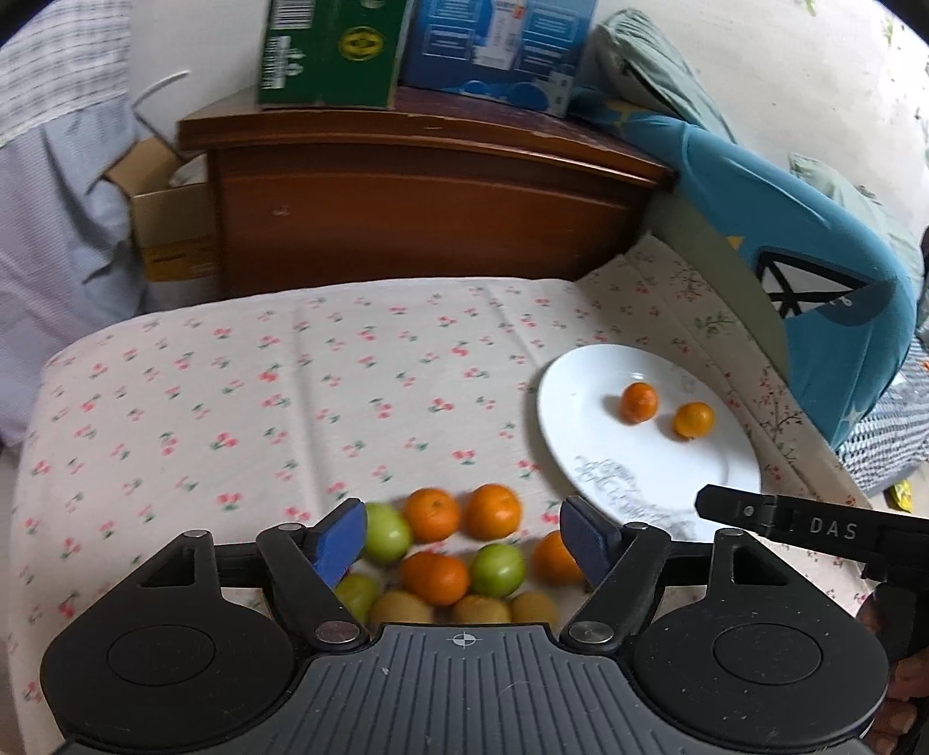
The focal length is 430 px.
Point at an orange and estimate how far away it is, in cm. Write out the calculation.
Pixel: (434, 514)
Opposite edges: (420, 489), (445, 538)
Size in pixels = √((445 − 420)² + (538 − 489)²) = 55 px
Real size ≈ 3.0 cm
Distance from the camera = focal length × real size / size in pixels = 430 × 3.0 / 55 = 23.5 cm
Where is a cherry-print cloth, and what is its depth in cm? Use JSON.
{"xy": [240, 417], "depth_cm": 26.2}
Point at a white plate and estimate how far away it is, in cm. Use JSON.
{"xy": [637, 473], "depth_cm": 29.6}
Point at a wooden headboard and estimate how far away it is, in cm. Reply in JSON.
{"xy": [440, 184], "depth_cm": 36.3}
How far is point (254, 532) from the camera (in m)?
0.214
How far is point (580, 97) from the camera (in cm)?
54.2
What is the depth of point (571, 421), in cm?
31.3
